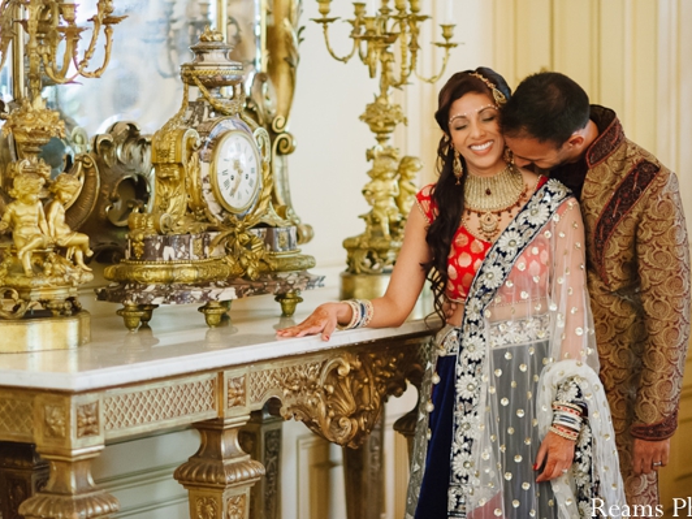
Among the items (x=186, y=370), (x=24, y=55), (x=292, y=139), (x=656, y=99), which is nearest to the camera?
(x=186, y=370)

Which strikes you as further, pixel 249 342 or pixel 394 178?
pixel 394 178

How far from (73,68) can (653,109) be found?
250 centimetres

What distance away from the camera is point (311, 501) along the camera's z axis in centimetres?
443

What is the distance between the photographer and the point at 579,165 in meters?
3.15

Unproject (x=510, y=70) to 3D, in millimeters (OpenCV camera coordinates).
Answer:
(688, -789, 5235)

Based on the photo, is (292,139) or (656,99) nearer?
(292,139)

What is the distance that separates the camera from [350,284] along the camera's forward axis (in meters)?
3.83

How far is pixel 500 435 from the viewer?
9.97 feet

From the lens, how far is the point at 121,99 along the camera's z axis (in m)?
3.48

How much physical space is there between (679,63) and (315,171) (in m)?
1.62

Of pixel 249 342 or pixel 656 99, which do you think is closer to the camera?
pixel 249 342

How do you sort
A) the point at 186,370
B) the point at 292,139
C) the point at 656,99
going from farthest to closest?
the point at 656,99
the point at 292,139
the point at 186,370

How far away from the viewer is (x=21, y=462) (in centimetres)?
321

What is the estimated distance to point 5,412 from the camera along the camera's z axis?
2.53 meters

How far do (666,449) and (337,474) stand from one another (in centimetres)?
169

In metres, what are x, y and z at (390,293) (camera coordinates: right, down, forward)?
(0.12, 0.09, 3.23)

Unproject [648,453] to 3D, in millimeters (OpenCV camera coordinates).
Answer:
(742, 476, 3070)

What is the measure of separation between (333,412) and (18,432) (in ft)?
2.96

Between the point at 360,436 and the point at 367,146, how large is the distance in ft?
5.30

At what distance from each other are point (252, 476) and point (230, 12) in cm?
151

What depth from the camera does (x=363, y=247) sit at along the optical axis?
3.83m

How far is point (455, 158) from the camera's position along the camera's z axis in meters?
3.20
